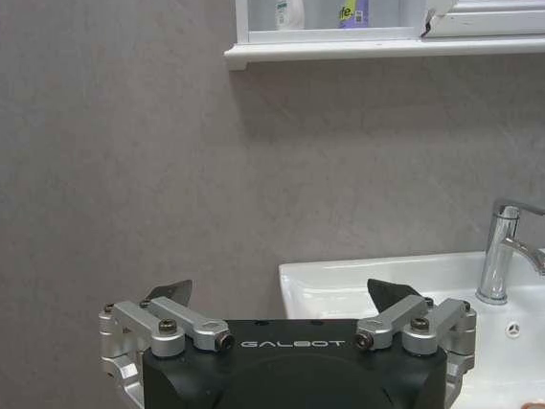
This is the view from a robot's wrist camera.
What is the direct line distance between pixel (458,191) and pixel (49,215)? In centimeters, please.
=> 76.8 centimeters
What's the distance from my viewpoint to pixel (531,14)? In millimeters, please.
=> 560 millimeters
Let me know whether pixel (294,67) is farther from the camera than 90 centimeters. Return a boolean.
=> false
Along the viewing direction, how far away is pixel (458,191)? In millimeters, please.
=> 733 millimeters
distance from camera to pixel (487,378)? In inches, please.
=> 25.7 inches
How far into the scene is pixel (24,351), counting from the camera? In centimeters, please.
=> 73.2 centimeters
